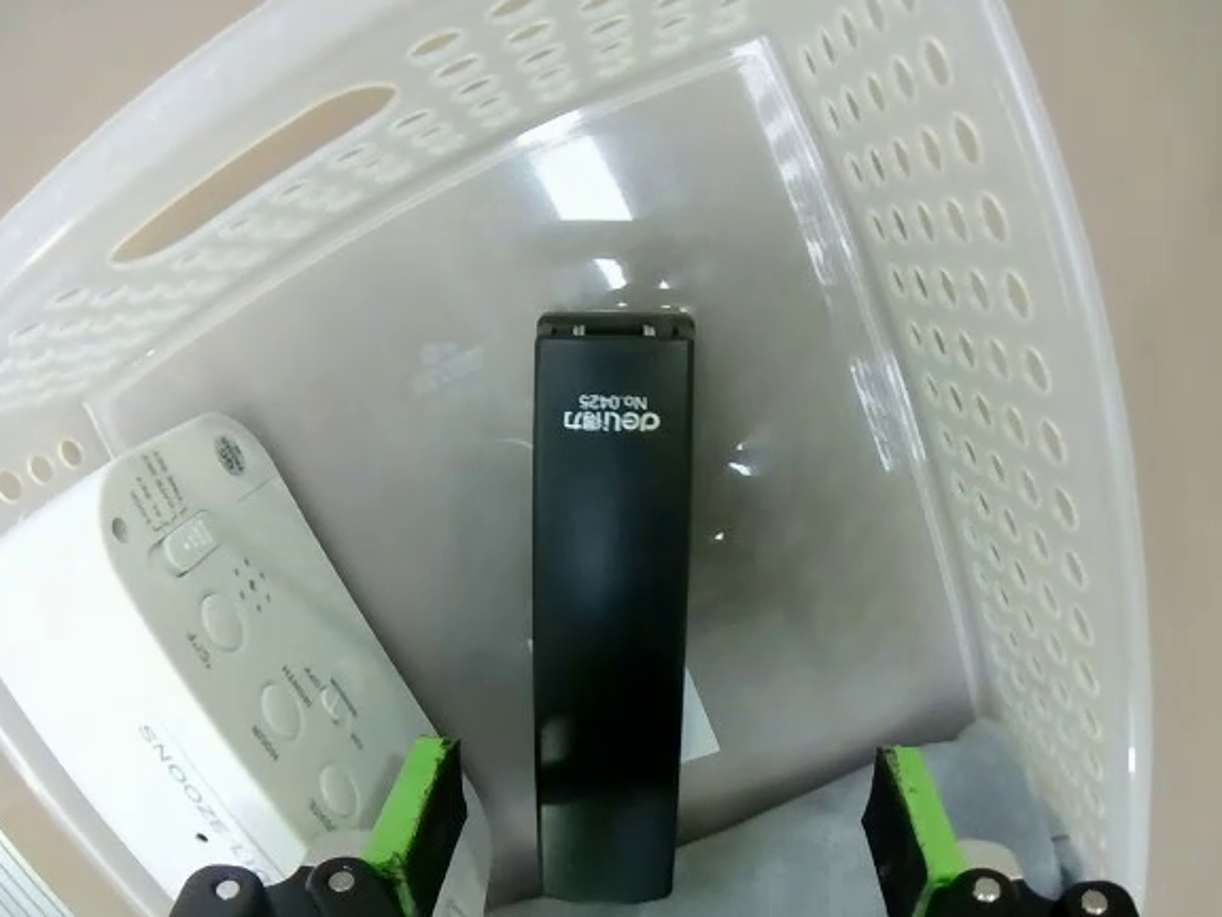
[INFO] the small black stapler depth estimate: 14.3cm.
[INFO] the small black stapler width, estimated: 2.9cm.
